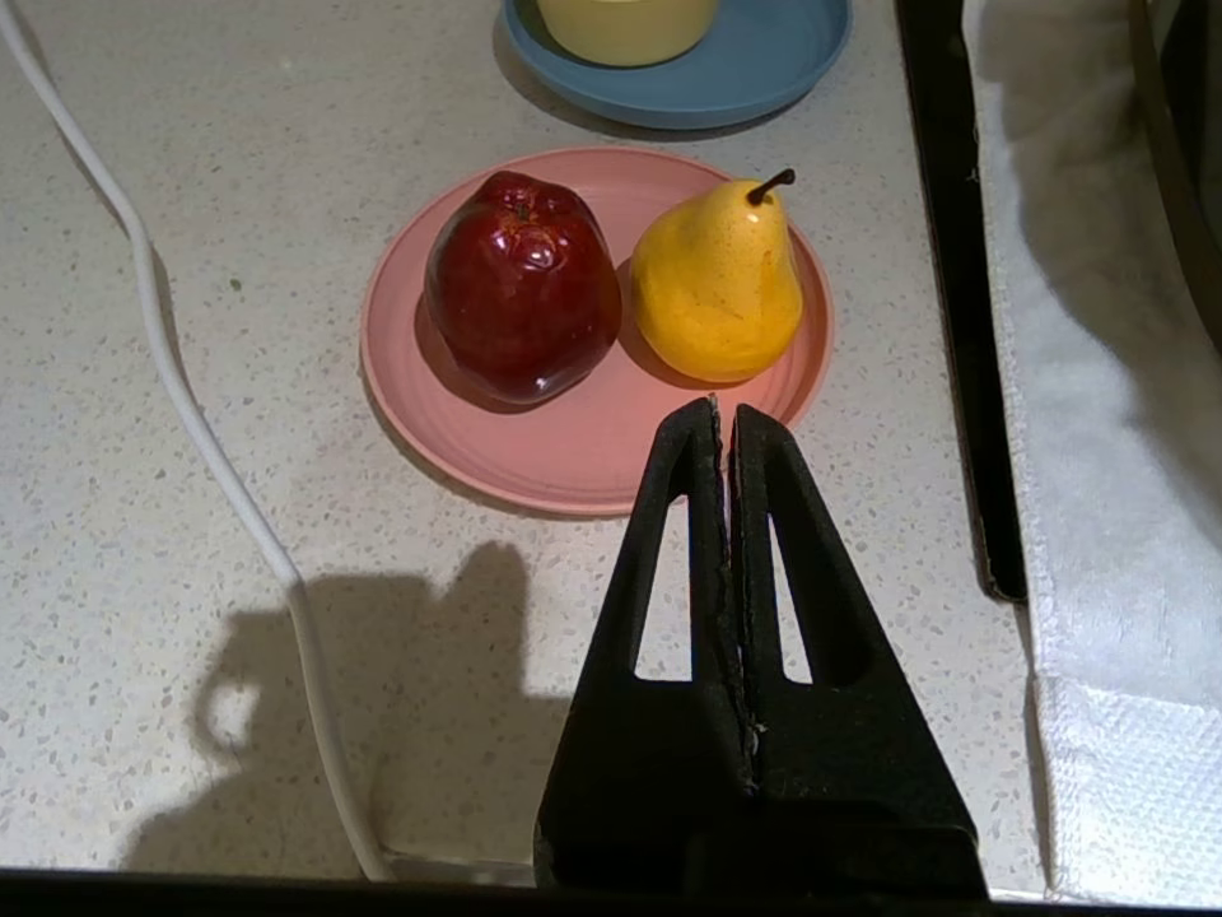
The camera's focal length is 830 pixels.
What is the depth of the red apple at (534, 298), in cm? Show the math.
Real size: about 7.5 cm
Opposite edges: (451, 215), (597, 361)
Size in the image = sqrt((597 - 451)^2 + (361 - 215)^2) = 206 px
Distance from the camera = focal length * real size / size in the image = 830 * 7.5 / 206 = 30.2 cm
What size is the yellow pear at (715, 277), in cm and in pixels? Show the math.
Real size: about 7.7 cm
Opposite edges: (710, 191), (723, 382)
Size in the image = sqrt((723 - 710)^2 + (382 - 191)^2) = 191 px
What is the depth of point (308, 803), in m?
0.280
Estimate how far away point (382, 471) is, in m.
0.345
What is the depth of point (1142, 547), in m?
0.319
